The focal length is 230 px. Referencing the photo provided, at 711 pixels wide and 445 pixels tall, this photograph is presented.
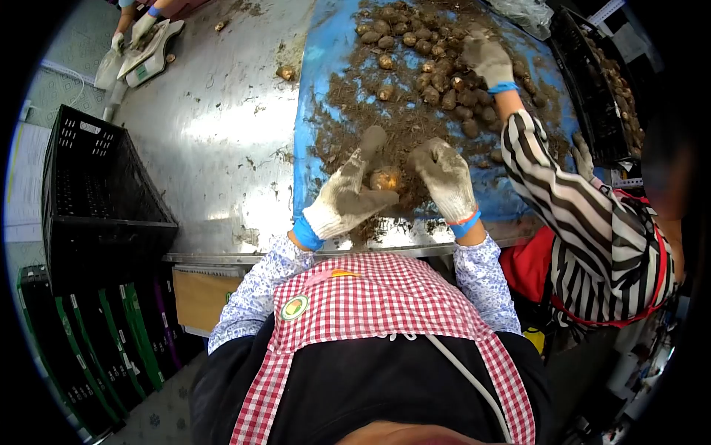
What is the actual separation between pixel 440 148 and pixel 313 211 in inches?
7.49

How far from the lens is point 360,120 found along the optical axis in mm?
485

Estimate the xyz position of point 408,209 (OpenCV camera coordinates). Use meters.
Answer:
(0.117, -0.024, 0.469)

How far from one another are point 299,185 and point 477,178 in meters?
0.420

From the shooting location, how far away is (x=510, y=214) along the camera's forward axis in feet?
1.571

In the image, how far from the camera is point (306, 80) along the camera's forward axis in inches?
19.55

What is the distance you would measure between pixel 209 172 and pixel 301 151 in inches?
10.60

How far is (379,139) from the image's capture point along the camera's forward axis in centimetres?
28.4

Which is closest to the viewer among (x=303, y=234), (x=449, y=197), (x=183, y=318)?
(x=449, y=197)

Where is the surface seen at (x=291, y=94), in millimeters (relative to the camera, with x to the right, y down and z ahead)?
(-153, -317, 498)

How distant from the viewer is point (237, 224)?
507 millimetres

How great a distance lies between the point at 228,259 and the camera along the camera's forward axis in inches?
19.06

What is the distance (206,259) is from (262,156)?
0.295 metres

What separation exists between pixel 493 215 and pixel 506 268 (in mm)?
168

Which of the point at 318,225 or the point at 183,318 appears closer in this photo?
the point at 318,225

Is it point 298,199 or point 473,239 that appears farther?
point 298,199

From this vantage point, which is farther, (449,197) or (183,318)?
(183,318)

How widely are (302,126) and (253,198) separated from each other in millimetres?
206

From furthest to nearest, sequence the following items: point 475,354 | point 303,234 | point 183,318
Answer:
1. point 183,318
2. point 303,234
3. point 475,354

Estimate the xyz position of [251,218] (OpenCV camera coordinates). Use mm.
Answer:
(-238, -6, 506)

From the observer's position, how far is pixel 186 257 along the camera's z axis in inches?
19.30

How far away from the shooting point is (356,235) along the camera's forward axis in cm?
49.0

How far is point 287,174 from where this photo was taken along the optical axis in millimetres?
499
